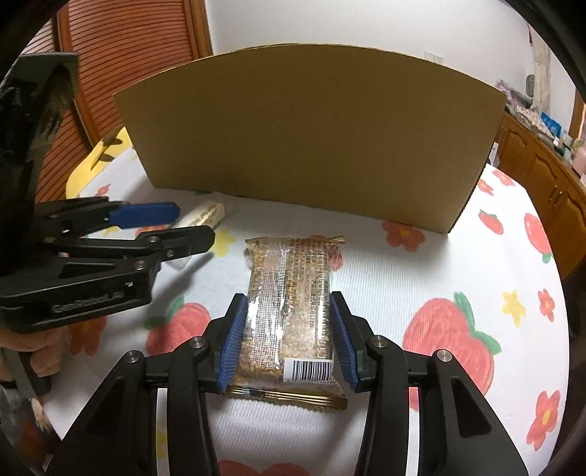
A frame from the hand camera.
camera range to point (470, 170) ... 4.1 inches
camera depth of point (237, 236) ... 6.5 inches
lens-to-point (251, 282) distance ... 4.7 inches
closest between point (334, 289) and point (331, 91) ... point (331, 91)
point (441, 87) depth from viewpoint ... 2.9 inches
